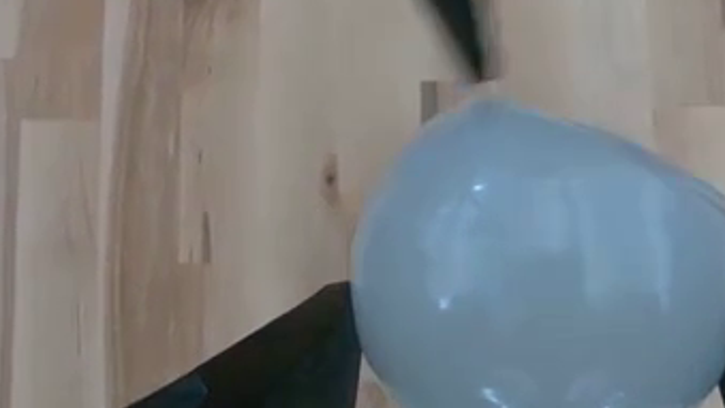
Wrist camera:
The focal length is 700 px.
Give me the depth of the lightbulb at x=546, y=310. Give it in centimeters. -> approx. 8.5 centimeters
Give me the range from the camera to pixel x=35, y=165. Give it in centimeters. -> approx. 39.5 centimeters
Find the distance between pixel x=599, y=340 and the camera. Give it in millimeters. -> approx. 84 millimeters
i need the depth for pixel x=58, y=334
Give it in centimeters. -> approx. 39.0 centimeters
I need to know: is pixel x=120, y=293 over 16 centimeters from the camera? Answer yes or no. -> yes
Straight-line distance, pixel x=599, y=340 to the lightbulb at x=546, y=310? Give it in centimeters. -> approx. 0.8 centimeters
